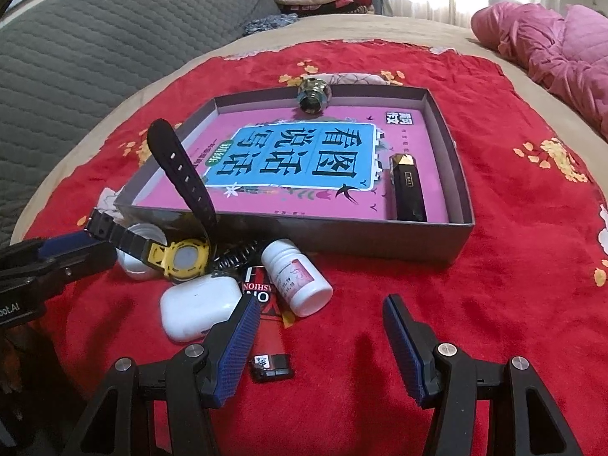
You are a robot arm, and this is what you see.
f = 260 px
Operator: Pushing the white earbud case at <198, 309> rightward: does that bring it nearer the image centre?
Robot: Yes.
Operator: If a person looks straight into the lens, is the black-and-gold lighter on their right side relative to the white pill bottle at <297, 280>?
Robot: No.
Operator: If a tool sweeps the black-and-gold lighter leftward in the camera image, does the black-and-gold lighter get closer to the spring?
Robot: Yes.
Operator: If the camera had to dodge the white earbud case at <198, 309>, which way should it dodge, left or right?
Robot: Right.
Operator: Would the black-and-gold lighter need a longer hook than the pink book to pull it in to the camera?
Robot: No.
